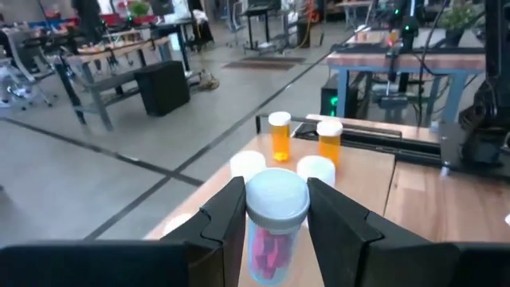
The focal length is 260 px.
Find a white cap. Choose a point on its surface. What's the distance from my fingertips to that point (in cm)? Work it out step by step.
Where the fingertips would meet: at (280, 191), depth ≈ 11.0 cm
White cap: at (276, 188), depth ≈ 9.9 cm
Ahead = object depth - fingertip depth = 9.9 - 11.0 = -1.1 cm
Right of the fingertips ≈ -0.2 cm
Down from the fingertips ≈ -0.3 cm
Total distance = √(ahead² + right² + down²) = √((-1.1)² + (-0.2)² + (-0.3)²) = 1.2 cm
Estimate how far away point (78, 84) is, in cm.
311.2
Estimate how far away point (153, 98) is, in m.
2.863
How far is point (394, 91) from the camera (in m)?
2.366
